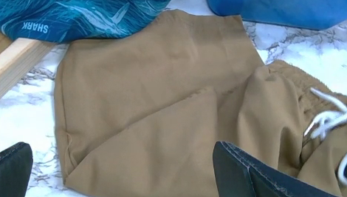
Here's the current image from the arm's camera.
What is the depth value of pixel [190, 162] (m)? Approximately 0.319m
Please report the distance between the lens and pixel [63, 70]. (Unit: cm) Approximately 35.5cm
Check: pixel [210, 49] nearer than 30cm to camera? Nope
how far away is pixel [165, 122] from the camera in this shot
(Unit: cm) Approximately 34.2cm
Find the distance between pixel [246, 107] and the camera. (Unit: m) Approximately 0.364m
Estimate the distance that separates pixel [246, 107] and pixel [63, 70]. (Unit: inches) Approximately 8.3in
